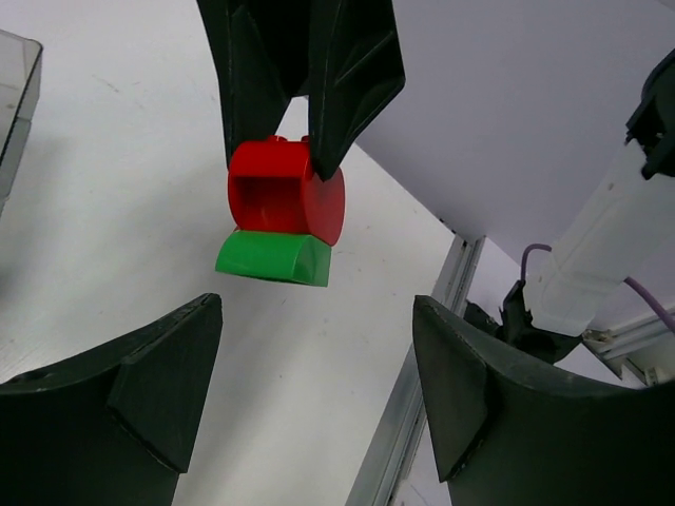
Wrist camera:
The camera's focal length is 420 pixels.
camera depth of pixel (650, 24) - 20.0 in
Euclidean pixel (650, 24)–pixel (426, 455) - 22.9 in
pixel (397, 205) farther than pixel (323, 278) by - 19.0 in
pixel (462, 355) ↔ pixel (323, 278) distance - 3.8 in
pixel (426, 455) camera distance - 17.0 in
